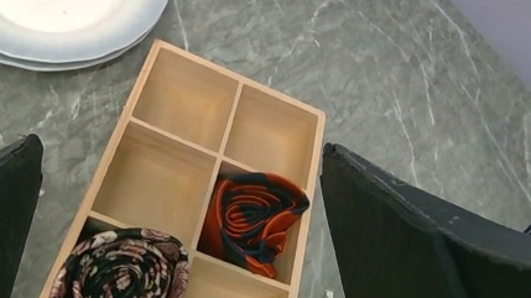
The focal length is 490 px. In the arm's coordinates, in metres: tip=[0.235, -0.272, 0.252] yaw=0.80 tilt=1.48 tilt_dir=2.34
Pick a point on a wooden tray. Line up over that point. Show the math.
Wooden tray: pixel (197, 121)
Going straight down, the gripper lands at: (88, 282)
Error right in the picture: about 0.081 m
Error up in the picture: about 0.152 m
Picture right, in the arm's axes = (cos(yaw), sin(yaw)) = (cos(0.80), sin(0.80)) = (0.697, 0.717)
Picture up, in the arm's axes = (-sin(yaw), cos(yaw)) = (-0.717, 0.697)
Move = error right * picture right + error up * picture up = 0.081 * (0.697, 0.717) + 0.152 * (-0.717, 0.697) = (-0.053, 0.164) m
Goal = tip + move = (0.235, -0.272) + (-0.053, 0.164) = (0.182, -0.108) m
Distance to move = sqrt((-0.053)^2 + 0.164^2) = 0.172 m
Lined up before moving (within 0.02 m)? 0.172 >= 0.02, so no
